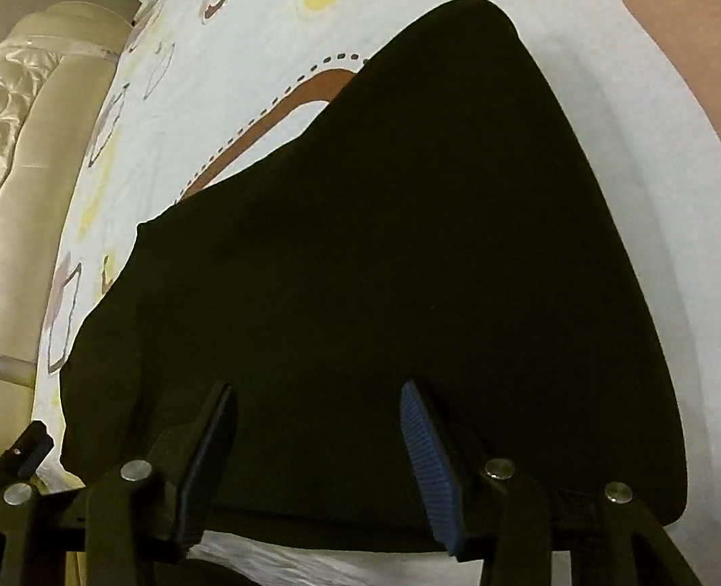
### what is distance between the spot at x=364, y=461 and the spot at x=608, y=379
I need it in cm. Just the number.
8.4

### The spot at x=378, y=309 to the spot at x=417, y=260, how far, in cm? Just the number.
2.2

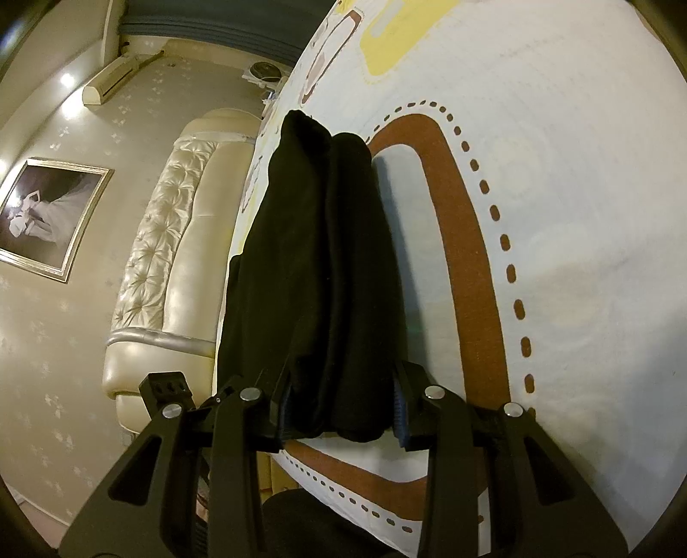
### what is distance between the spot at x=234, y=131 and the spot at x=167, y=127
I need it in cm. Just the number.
81.2

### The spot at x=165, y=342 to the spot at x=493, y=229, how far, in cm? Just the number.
120.3

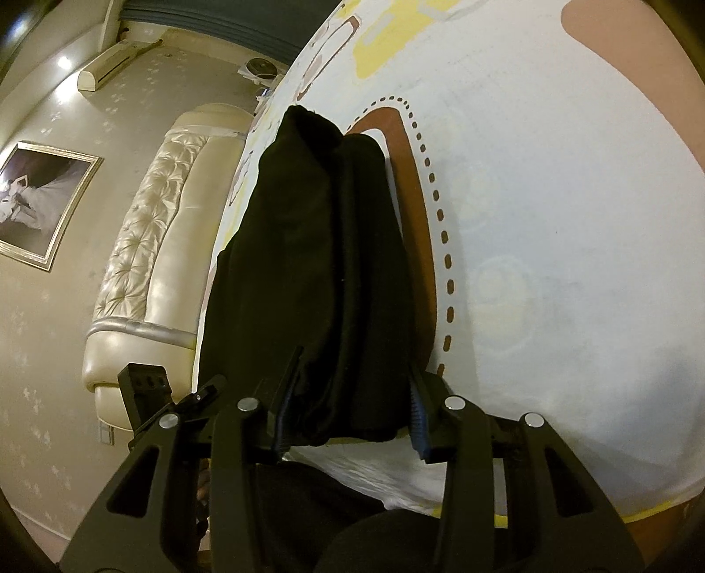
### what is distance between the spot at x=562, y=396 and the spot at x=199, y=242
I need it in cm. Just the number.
137.2

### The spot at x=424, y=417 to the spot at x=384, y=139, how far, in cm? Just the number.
18.3

